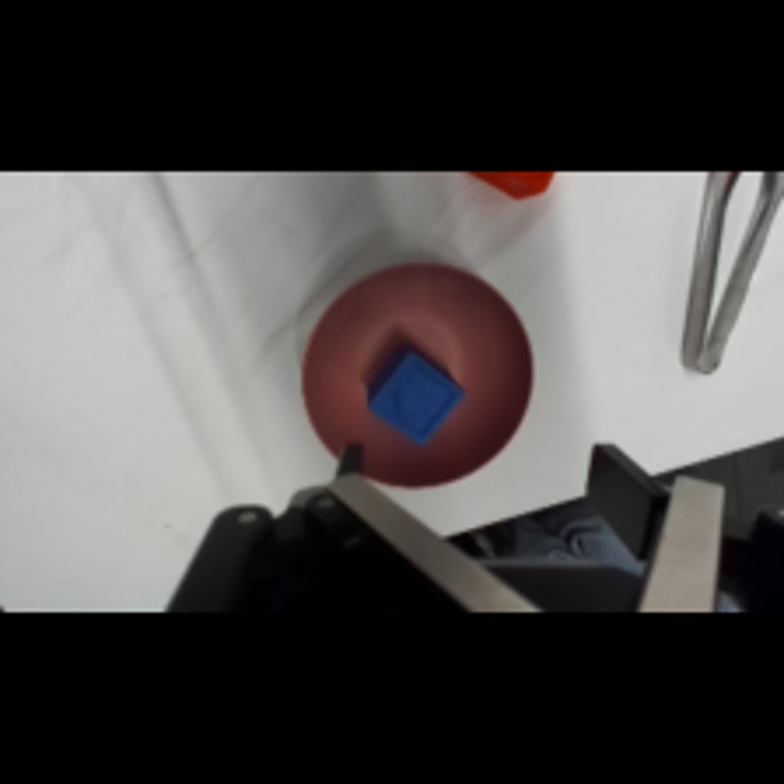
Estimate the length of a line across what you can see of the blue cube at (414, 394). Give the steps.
True size ≈ 6.1 cm
Opposite edges: (390, 426), (437, 365)
Size in pixels = √((437 - 390)² + (426 - 365)²) = 77 px
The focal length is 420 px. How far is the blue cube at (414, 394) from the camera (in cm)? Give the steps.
Depth = focal length · true size / size in pixels = 420 · 6.1 / 77 = 33.3 cm
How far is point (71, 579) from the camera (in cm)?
41.3
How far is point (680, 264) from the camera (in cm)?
36.4
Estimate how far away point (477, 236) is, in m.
0.346
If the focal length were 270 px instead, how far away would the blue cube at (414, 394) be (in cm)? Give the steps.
Depth = focal length · true size / size in pixels = 270 · 6.1 / 77 = 21.4 cm
